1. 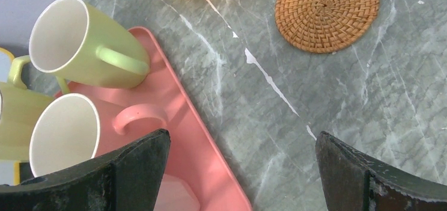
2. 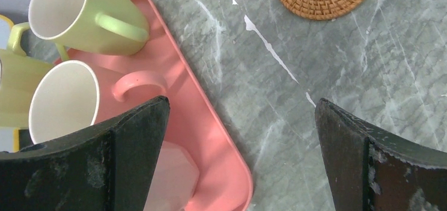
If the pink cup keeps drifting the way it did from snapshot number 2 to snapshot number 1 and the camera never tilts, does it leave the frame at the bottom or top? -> Bottom
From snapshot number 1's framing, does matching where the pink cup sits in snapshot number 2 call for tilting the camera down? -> Yes
